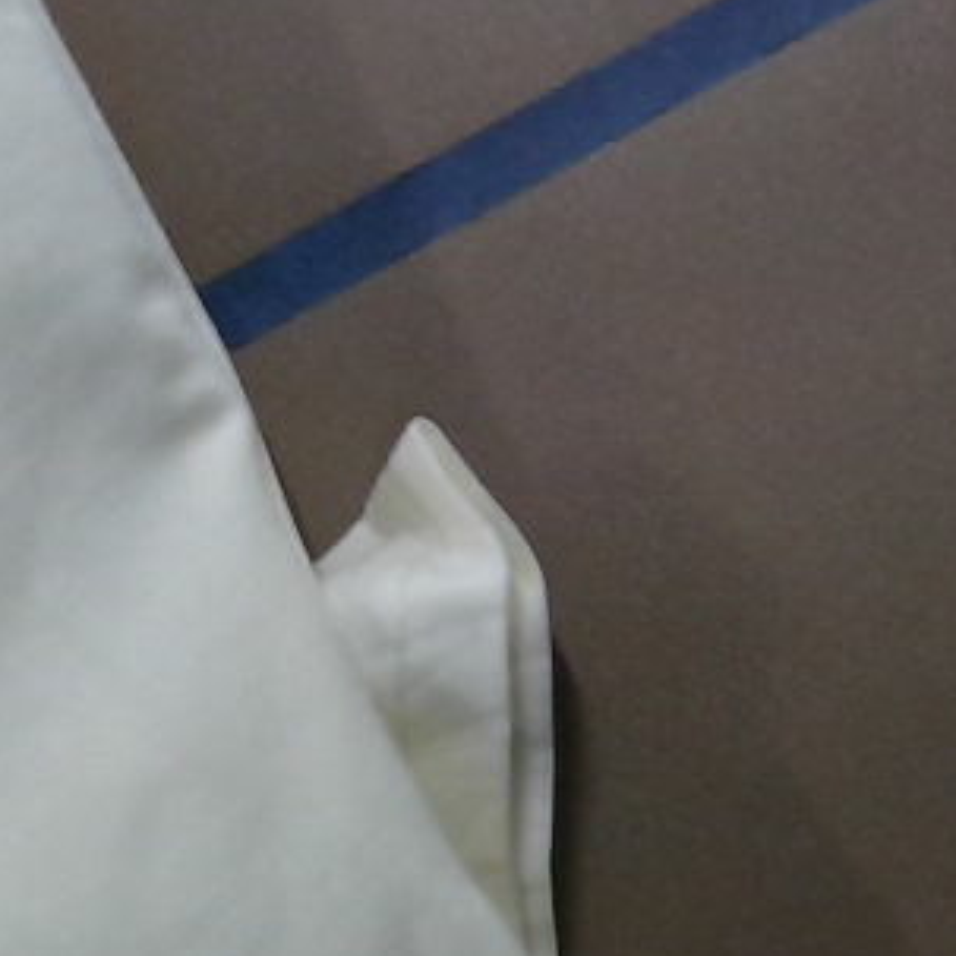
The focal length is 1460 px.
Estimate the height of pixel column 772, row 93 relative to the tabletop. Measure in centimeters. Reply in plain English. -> It's 0 cm up.
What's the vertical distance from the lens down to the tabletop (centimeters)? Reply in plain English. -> It's 17 cm up.
